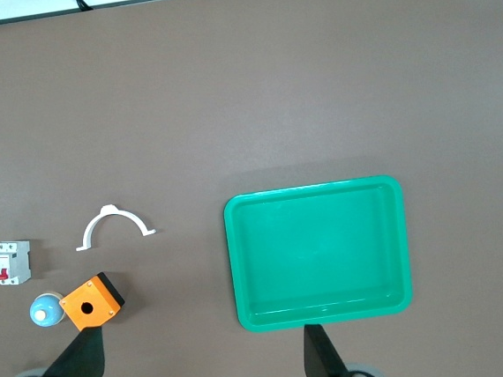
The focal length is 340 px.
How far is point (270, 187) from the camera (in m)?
0.65
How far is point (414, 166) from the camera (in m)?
0.65
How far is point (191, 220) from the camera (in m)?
0.65
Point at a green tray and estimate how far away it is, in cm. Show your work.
Position in the image: (319, 252)
Edge pixels: (231, 265), (406, 241)
Apparent span = sqrt((406 - 231)^2 + (265 - 241)^2) = 177 px
Actual span: about 32.9 cm
Distance = focal length * actual span / apparent span = 340 * 32.9 / 177 = 63.2 cm
